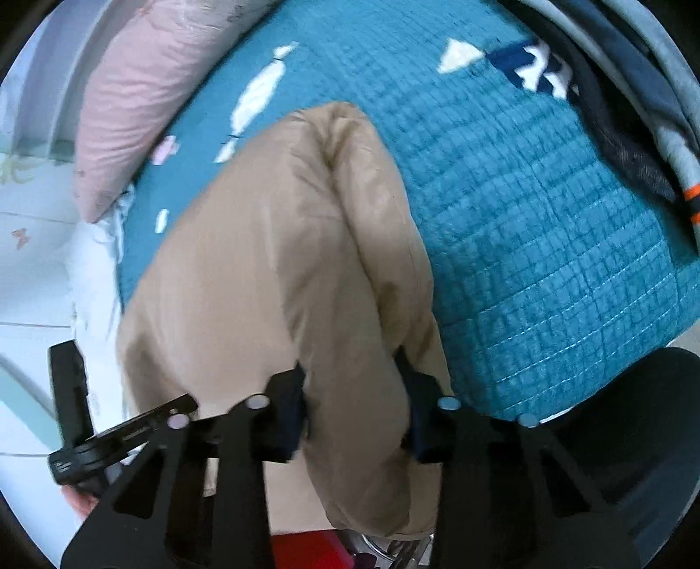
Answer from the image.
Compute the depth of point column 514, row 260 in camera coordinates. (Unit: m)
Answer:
0.105 metres
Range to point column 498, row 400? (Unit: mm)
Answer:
108 millimetres
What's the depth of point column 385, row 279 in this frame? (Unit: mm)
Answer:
103 millimetres
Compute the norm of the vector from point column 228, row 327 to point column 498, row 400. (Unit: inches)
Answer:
5.3 inches
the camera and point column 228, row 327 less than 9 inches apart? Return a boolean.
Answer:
True
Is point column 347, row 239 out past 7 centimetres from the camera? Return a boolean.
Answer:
True
